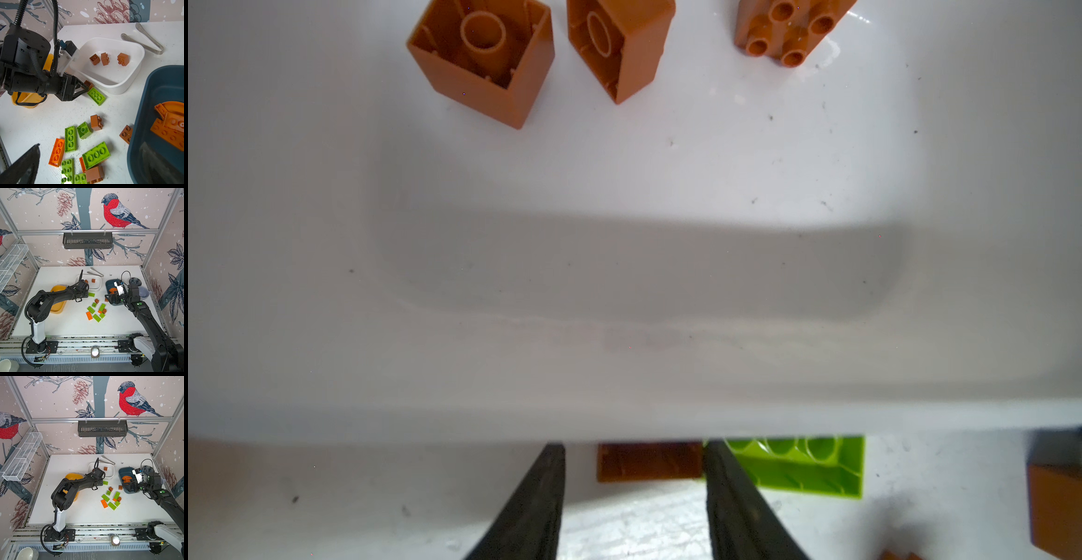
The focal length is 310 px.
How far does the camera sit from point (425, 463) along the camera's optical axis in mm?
104

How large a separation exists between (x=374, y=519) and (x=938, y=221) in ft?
0.765

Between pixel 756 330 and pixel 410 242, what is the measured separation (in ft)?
0.425

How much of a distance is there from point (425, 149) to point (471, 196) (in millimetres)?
22

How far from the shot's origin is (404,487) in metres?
0.102

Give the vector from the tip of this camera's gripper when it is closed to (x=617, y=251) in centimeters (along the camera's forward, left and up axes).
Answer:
(2.4, 0.5, 5.9)

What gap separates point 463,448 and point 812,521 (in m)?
0.133

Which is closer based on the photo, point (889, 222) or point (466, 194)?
point (466, 194)

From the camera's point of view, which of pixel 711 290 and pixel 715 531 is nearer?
pixel 715 531

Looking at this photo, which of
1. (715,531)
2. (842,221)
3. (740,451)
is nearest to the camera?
(715,531)

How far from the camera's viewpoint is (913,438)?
133 mm

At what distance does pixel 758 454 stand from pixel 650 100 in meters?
0.132

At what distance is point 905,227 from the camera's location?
5.44 inches

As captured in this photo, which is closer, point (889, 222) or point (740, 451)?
point (740, 451)

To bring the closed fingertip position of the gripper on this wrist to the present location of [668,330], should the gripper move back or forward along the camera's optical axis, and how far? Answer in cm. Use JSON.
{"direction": "forward", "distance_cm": 2.4}

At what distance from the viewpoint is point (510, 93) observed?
95 mm

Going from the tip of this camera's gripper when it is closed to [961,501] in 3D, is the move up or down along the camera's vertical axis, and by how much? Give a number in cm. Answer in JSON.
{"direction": "down", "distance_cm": 3.9}

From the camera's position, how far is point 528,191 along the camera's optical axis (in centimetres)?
11.6

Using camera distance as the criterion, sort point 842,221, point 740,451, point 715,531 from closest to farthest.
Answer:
1. point 715,531
2. point 740,451
3. point 842,221

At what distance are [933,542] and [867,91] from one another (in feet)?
0.596

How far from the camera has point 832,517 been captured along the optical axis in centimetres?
12.4

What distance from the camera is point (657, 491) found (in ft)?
0.374

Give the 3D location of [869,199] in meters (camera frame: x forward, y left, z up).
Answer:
(0.138, -0.104, 0.030)

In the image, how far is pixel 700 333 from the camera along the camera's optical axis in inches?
4.73

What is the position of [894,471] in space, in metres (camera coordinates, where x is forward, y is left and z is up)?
(0.130, -0.108, -0.076)

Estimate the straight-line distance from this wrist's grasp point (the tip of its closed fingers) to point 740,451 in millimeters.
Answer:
42

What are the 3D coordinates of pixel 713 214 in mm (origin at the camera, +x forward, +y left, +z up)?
(126, -33, 22)
